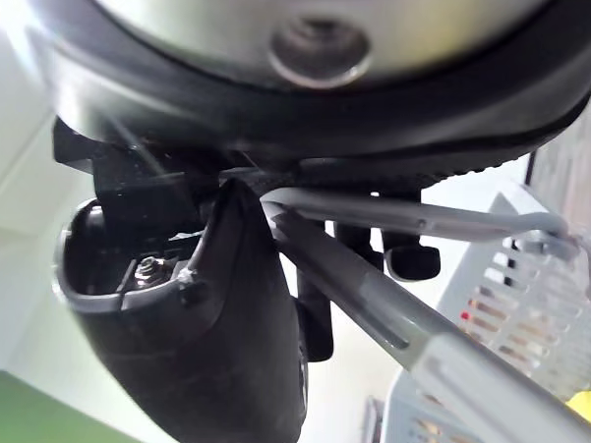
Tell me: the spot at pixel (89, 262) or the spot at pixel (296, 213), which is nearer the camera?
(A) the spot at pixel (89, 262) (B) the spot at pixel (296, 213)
A

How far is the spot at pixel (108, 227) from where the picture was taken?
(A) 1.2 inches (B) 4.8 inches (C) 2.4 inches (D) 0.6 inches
C

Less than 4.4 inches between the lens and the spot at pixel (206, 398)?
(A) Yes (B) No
A

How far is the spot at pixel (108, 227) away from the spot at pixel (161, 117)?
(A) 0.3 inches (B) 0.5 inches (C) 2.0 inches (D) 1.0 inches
D

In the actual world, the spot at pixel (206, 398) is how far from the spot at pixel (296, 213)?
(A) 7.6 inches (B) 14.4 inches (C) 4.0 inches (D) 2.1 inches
D

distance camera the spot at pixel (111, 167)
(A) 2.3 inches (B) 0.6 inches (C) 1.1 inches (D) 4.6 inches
A

